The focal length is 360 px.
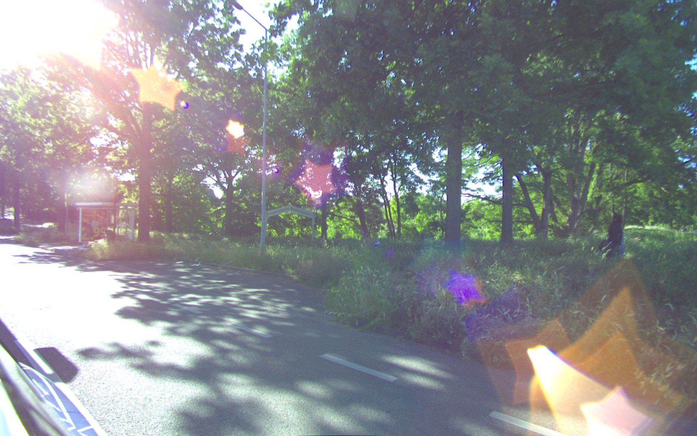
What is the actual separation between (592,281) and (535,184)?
1841 centimetres

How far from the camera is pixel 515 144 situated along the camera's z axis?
774 centimetres

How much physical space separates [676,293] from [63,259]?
1935cm

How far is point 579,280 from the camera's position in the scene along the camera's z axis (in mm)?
5662

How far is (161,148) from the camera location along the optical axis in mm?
20968

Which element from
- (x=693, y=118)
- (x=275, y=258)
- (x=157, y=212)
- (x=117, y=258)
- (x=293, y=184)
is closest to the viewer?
(x=693, y=118)

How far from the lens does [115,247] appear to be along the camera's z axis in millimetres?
14440

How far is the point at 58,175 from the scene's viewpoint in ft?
85.7

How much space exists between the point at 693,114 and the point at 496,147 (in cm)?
462

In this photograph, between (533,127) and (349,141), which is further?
(349,141)

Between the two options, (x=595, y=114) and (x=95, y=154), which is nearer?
(x=595, y=114)

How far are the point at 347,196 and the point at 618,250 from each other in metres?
19.4

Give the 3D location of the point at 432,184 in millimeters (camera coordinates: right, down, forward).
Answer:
(5506, -1961, 22328)

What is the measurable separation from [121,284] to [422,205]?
19.9 m

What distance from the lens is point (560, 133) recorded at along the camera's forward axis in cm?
652

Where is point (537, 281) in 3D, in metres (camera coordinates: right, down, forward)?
(3.42, 1.10, 6.36)

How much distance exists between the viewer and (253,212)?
1175 inches

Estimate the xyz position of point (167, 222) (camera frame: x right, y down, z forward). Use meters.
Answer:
(-16.24, 0.50, 33.47)

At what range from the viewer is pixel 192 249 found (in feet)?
48.5

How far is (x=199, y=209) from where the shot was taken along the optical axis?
1388 inches

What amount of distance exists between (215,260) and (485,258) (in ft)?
28.7

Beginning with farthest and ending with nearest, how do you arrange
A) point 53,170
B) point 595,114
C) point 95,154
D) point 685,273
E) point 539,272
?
point 95,154 → point 53,170 → point 539,272 → point 595,114 → point 685,273

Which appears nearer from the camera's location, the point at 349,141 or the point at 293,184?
the point at 349,141
